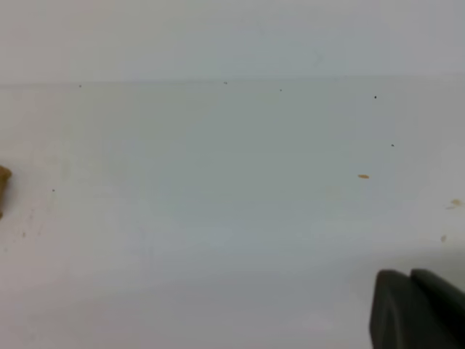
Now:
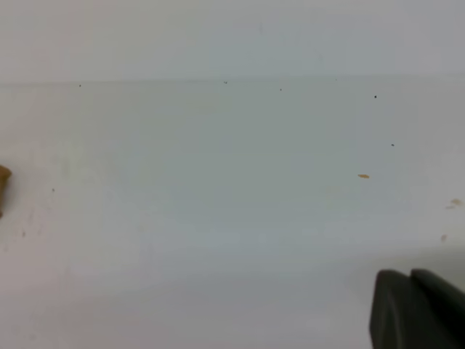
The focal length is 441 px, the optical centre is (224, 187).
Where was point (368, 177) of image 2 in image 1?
[367, 177]
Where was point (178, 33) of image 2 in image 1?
[177, 33]
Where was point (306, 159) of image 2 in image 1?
[306, 159]
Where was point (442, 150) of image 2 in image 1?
[442, 150]
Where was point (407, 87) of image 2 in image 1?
[406, 88]
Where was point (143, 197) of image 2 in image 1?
[142, 197]
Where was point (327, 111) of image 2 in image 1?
[326, 112]
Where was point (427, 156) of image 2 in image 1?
[427, 157]
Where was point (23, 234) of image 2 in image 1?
[21, 234]
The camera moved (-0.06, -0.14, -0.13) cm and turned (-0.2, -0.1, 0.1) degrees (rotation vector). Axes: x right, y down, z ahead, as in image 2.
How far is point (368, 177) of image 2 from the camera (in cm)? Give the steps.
Match in image 1: (367, 177)
Lens distortion: small
With the camera's turn undone = (367, 177) rotated by (0.2, 0.1, -0.1) degrees = (368, 175)
Shift in y = 175 - 177 = -2 px, too small to triangulate
Depth by eye ≈ 45.4 cm
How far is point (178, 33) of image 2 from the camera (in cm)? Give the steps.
Match in image 1: (177, 33)
Lens distortion: small
With the camera's turn undone = (177, 33) rotated by (0.2, 0.1, -0.1) degrees = (177, 31)
Shift in y = 31 - 33 = -2 px, too small to triangulate
Depth by eye ≈ 55.5 cm
